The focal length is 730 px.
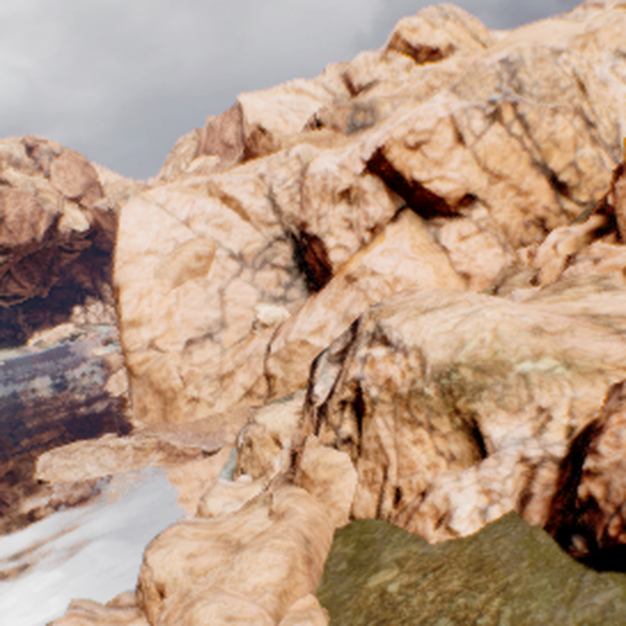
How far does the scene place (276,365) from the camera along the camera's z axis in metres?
59.2

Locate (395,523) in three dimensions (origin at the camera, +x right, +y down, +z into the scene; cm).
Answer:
(284, 739, 2477)

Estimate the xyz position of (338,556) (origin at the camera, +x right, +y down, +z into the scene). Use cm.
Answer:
(86, 852, 2465)

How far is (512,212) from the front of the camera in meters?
63.0

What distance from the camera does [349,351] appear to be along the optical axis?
29.8 meters

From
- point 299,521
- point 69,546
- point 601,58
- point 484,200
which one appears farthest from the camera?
point 601,58

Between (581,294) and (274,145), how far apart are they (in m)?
49.0

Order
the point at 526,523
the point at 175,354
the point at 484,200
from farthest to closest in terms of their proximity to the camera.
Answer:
the point at 175,354 → the point at 484,200 → the point at 526,523

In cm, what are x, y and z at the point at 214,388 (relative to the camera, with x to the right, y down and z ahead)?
(-843, 666, 6168)

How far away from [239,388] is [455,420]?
3780 cm

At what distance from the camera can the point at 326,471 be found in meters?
27.5

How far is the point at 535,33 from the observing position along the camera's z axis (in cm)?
8167

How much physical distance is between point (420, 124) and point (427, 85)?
15614mm

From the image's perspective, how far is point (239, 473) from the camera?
37526 millimetres

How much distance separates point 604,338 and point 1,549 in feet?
106

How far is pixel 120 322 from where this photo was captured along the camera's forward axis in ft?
219

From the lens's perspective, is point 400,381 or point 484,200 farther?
point 484,200

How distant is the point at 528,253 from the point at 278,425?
101ft

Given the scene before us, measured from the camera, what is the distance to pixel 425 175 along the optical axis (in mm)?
62618

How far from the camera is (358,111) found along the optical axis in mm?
75519

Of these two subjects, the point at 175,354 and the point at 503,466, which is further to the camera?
the point at 175,354

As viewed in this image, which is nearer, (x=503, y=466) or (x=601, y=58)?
(x=503, y=466)

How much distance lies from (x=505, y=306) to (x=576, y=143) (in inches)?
1635
